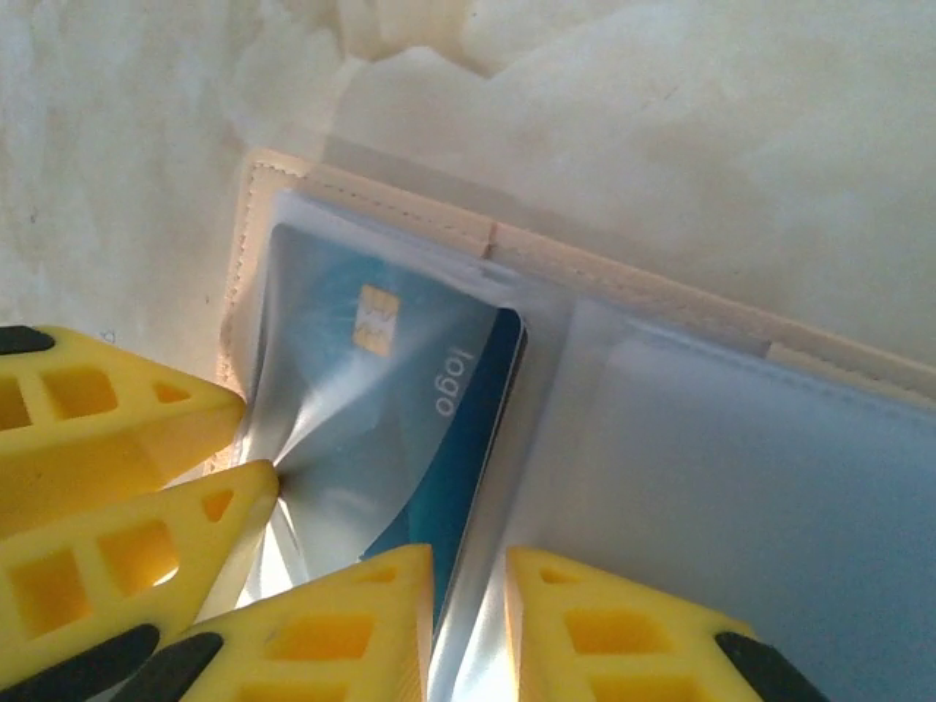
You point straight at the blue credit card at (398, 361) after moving 0.013 meters left and 0.028 meters up.
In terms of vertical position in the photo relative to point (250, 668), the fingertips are further up.
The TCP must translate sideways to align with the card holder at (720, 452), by 0.035 meters right.
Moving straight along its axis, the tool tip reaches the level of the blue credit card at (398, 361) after 0.021 meters.
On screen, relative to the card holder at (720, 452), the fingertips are lower.
